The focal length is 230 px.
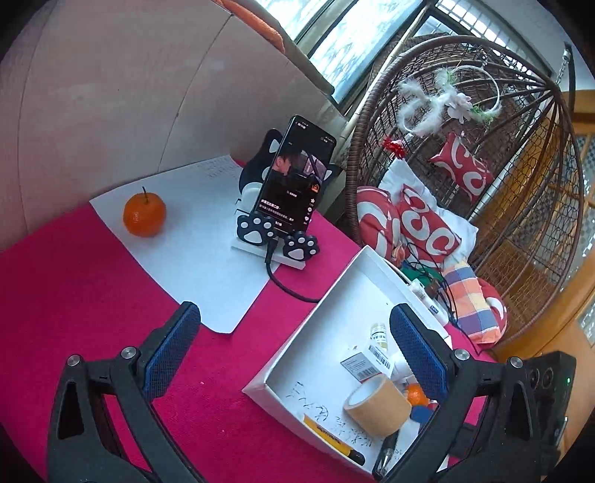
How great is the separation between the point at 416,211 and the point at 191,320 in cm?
88.2

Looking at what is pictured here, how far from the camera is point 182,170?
0.979 ft

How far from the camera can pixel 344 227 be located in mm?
488

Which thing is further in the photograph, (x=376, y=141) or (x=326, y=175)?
(x=376, y=141)

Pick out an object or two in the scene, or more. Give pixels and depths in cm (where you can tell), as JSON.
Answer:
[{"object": "wicker hanging chair", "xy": [483, 156]}, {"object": "phone", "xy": [294, 175], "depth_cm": 26.9}, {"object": "tray", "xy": [335, 294]}, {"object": "cardboard wall", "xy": [112, 93]}, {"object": "cat-paw holder", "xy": [254, 233], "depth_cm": 24.9}]

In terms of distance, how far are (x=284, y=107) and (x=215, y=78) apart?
257 millimetres

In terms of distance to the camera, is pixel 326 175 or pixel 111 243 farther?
pixel 326 175

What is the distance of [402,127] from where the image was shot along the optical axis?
1.854 feet

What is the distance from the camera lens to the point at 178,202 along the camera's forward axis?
253mm

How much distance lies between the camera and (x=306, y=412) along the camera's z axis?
0.156 meters

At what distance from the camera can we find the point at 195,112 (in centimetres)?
24.1

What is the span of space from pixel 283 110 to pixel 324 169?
27.0 cm

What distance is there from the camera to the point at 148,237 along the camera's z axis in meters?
0.192

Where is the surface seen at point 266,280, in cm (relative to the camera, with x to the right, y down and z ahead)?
(-3.1, 4.2, 25.2)

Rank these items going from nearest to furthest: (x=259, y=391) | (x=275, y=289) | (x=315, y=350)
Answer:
(x=259, y=391), (x=315, y=350), (x=275, y=289)

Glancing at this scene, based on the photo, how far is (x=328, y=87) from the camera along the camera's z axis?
611 mm

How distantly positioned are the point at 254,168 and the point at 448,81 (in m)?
0.658

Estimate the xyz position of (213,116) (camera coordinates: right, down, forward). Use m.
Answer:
(-0.117, -0.183, 0.281)
